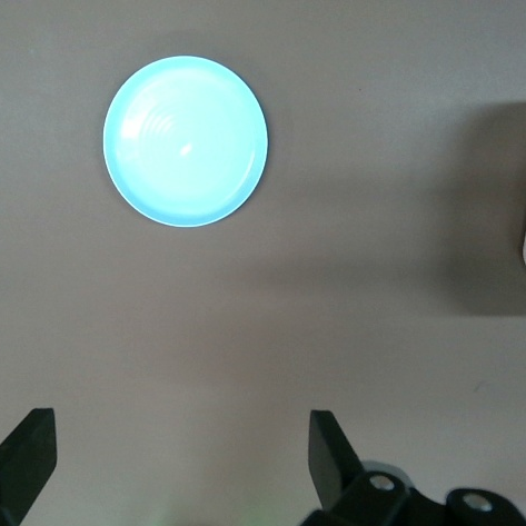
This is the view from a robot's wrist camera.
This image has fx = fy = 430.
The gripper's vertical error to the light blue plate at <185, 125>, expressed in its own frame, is 20.0 cm up.
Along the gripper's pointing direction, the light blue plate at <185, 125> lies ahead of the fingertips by 34.7 cm.
